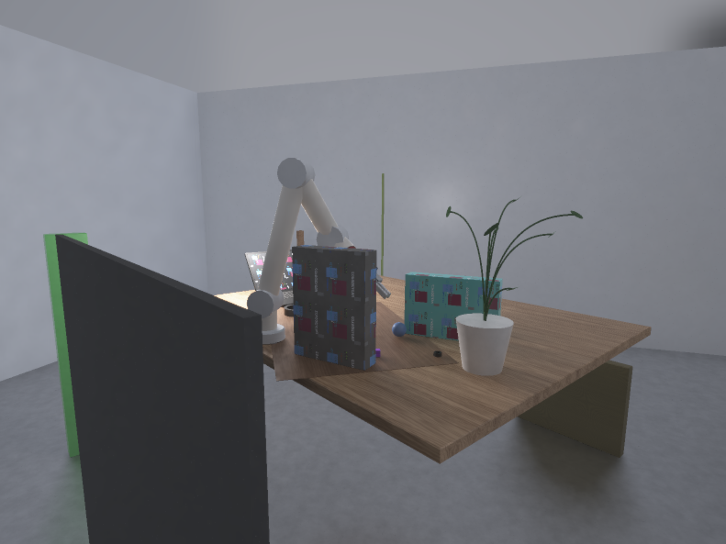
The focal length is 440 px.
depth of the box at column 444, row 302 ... 125.8cm
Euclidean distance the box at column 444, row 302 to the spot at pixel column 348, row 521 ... 112.4cm
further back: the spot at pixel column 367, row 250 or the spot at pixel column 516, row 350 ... The spot at pixel column 516, row 350
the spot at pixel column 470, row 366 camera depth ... 102.3cm
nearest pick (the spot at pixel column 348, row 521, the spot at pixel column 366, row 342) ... The spot at pixel column 366, row 342
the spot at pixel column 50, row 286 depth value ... 210.0cm
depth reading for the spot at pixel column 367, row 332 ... 103.2cm
